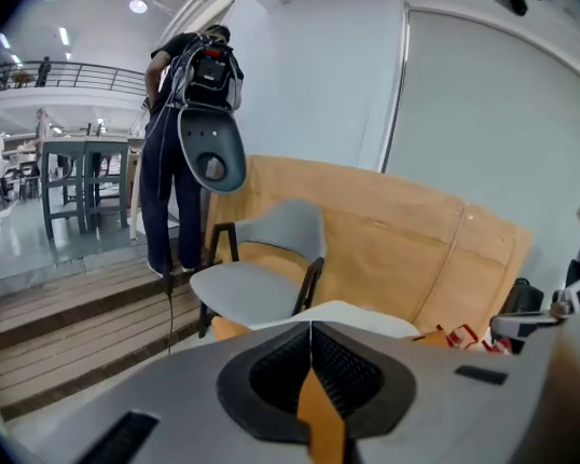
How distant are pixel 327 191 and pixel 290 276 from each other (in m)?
0.531

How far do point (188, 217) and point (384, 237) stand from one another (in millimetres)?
1074

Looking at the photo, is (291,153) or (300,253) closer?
(300,253)

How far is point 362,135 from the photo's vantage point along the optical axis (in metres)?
0.699

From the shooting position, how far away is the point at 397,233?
631mm

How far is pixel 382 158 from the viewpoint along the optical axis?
748 mm

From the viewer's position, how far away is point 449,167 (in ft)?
1.996

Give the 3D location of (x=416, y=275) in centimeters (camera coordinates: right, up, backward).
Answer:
(57.1, -19.6, -59.5)

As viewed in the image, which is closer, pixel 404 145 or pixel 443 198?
pixel 443 198

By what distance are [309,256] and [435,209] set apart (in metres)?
0.598

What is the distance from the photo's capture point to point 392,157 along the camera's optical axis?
2.540 feet

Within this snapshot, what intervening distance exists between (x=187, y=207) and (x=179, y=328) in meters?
0.680

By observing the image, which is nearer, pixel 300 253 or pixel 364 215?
pixel 364 215

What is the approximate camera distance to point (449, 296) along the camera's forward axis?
1.668 feet

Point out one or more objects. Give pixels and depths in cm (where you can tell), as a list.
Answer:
- grey chair (263, 265)
- standing person (160, 178): 73.6 cm

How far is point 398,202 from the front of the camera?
61.5 cm

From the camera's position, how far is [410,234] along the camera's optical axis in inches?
23.63

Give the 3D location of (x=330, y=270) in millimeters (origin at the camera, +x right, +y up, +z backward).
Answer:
(212, -203, -827)
